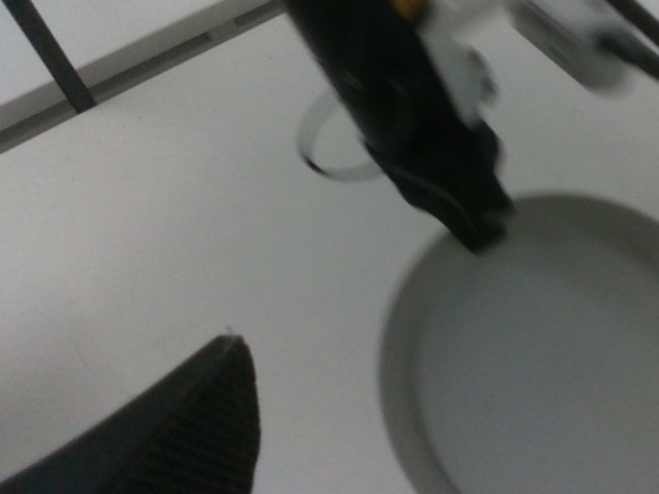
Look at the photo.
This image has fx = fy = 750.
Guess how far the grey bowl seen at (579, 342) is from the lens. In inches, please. Measured from the camera, the grey bowl seen at (579, 342) is 19.1 in away.
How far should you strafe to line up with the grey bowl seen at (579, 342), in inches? The left/right displacement of the grey bowl seen at (579, 342) relative to the tool tip is 3.2 in to the right.
